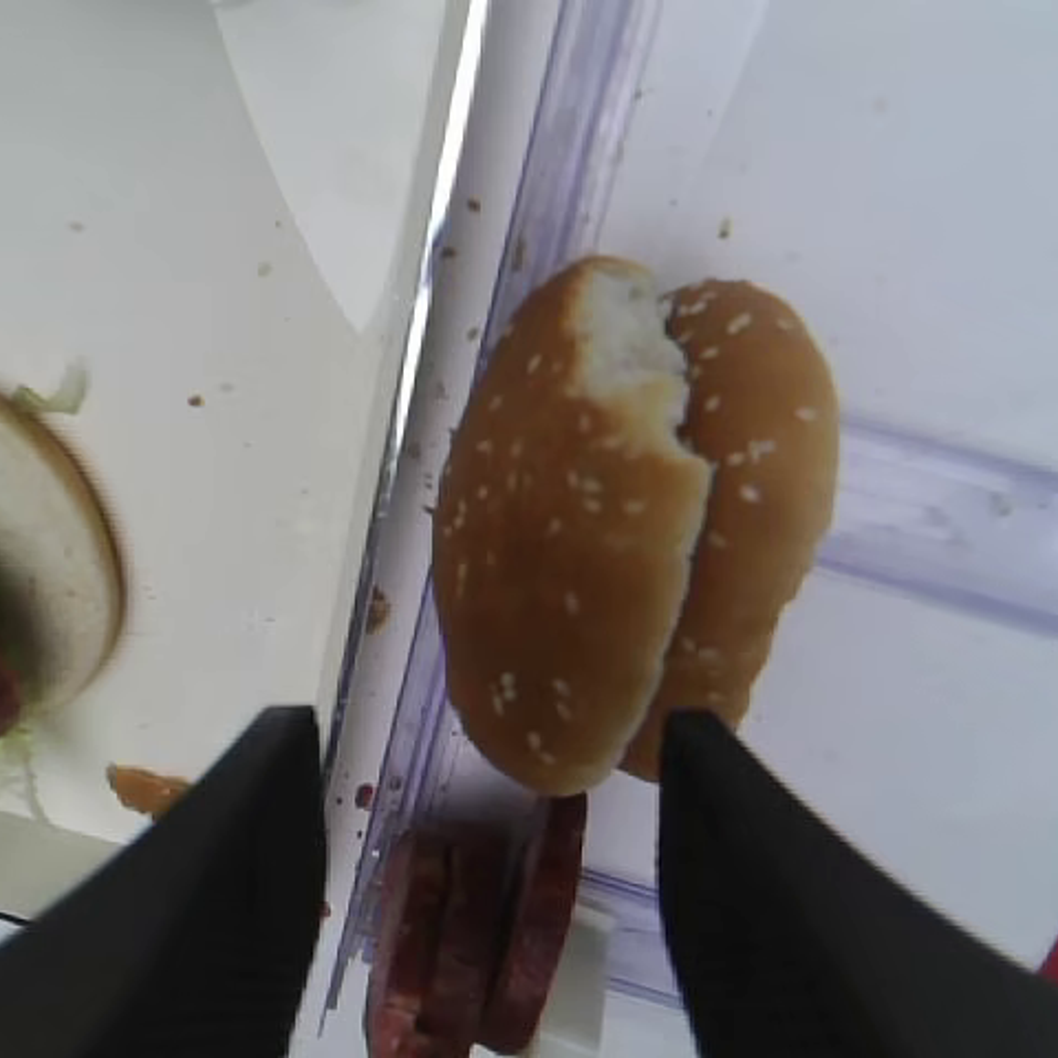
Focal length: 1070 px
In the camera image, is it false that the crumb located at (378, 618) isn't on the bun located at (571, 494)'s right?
No
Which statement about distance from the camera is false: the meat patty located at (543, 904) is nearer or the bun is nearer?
The meat patty is nearer
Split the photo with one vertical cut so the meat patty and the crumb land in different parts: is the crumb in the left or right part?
Left
